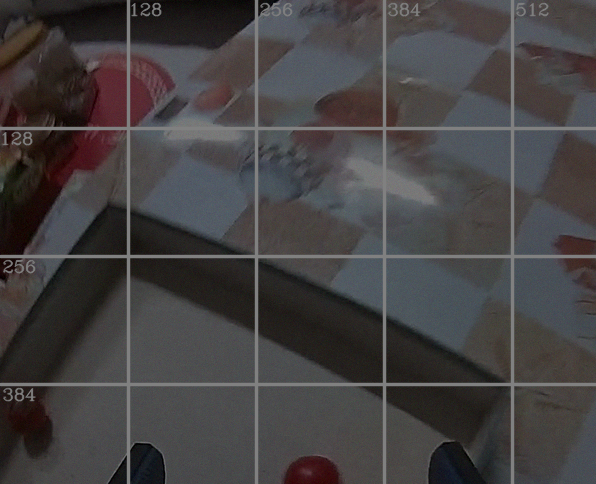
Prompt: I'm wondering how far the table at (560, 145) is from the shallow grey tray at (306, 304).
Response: 17.8 cm.

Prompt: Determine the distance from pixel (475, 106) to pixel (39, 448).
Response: 31.6 cm.

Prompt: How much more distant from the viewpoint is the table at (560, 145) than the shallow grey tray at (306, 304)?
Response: 4.1 cm.

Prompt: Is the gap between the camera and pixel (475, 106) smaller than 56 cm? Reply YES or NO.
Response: YES.

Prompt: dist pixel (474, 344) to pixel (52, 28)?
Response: 248.4 cm.

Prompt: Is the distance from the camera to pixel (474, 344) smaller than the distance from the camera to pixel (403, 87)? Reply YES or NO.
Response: YES.

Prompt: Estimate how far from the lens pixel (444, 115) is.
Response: 25.3 cm.

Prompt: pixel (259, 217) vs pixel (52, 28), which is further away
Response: Pixel (52, 28).

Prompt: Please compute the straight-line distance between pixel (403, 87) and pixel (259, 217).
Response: 12.9 cm.

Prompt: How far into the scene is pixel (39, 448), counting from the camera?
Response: 18.8 cm.

